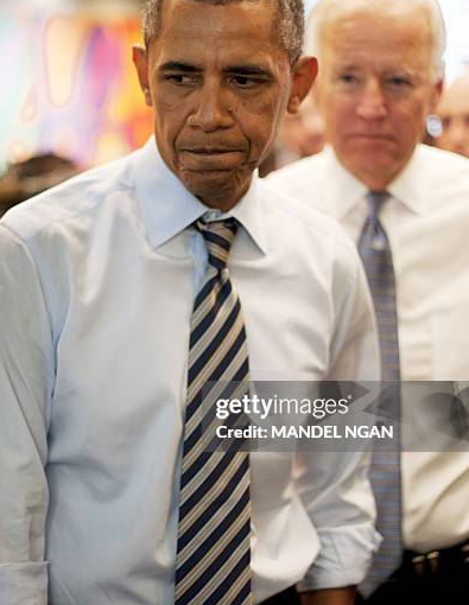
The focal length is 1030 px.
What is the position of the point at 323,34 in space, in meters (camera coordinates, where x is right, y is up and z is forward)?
(0.13, 0.40, 1.54)

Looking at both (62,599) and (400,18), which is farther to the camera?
(400,18)

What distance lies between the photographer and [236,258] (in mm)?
1384

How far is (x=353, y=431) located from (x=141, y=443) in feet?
1.24

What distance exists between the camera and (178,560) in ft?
4.23

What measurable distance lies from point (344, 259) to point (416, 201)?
0.19m

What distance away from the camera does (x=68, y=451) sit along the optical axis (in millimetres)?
1253

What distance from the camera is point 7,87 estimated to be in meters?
1.77

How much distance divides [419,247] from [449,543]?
17.8 inches

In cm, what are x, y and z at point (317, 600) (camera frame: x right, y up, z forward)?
(12, -44, 152)

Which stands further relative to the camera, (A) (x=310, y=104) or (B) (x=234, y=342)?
(A) (x=310, y=104)

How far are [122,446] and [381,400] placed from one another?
450 millimetres

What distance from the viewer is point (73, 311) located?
1.24 m

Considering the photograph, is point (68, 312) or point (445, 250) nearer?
point (68, 312)

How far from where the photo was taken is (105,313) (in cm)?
128

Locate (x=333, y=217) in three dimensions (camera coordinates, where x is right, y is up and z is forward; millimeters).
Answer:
(148, 128, 1553)

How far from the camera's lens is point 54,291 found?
123 cm

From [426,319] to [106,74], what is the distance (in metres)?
0.68

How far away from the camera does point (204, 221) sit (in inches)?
53.2

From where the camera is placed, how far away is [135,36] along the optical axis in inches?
66.4

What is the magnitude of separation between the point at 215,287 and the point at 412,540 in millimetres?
532
